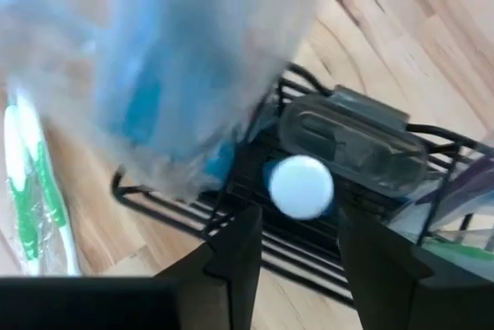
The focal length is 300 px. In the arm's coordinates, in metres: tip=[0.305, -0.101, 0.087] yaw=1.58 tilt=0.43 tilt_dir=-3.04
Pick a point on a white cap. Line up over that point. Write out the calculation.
White cap: pixel (301, 180)
Going straight down, the gripper lands at: (301, 217)
Error right in the picture ≈ 0.000 m
Error up in the picture ≈ 0.013 m
Picture right, in the arm's axes = (cos(yaw), sin(yaw)) = (cos(1.58), sin(1.58)) = (-0.009, 1.000)
Picture up, in the arm's axes = (-sin(yaw), cos(yaw)) = (-1.000, -0.009)
Move = error right · picture right + error up · picture up = 0.000 · (-0.009, 1.000) + 0.013 · (-1.000, -0.009) = (-0.013, 0.000) m
New position = tip + move = (0.305, -0.101) + (-0.013, 0.000) = (0.292, -0.101) m
Distance to move = √((-0.013)² + 0.000²) = 0.013 m
Lined up before the move (within 0.02 m)? 0.013 < 0.02, so yes
